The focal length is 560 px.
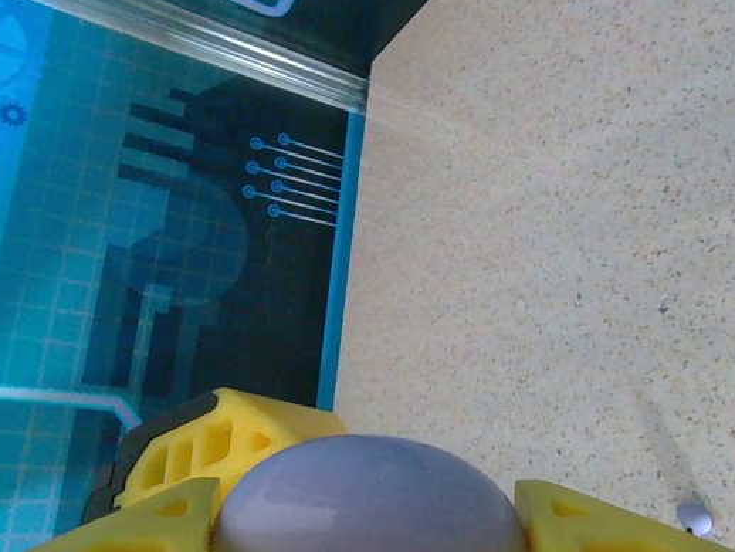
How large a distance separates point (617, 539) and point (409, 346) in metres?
0.499

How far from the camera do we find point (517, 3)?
0.517 meters

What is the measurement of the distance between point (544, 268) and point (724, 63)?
0.542 feet

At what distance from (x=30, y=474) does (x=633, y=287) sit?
65.2cm

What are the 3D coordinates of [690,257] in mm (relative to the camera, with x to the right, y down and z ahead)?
(181, -10, 311)

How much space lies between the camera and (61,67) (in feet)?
2.335

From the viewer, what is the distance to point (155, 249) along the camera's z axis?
72.4 centimetres

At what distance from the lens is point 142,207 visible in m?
0.727

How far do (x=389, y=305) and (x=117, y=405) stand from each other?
358mm

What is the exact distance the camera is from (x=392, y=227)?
2.146 feet

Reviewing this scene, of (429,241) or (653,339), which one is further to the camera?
(429,241)

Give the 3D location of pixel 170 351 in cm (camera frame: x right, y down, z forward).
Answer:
(-25.3, 9.7, 70.9)

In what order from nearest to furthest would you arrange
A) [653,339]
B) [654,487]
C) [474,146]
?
1. [654,487]
2. [653,339]
3. [474,146]

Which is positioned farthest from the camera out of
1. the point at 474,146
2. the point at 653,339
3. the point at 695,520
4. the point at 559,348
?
the point at 474,146

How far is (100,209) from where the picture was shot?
702 millimetres

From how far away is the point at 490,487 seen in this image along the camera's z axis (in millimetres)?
80

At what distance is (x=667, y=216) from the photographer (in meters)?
0.330

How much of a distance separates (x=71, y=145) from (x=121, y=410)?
338 mm

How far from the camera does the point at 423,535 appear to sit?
0.071m

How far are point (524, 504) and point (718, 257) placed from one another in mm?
274

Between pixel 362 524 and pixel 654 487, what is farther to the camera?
pixel 654 487

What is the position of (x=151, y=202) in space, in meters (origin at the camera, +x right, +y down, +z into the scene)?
(-0.284, -0.096, 0.732)
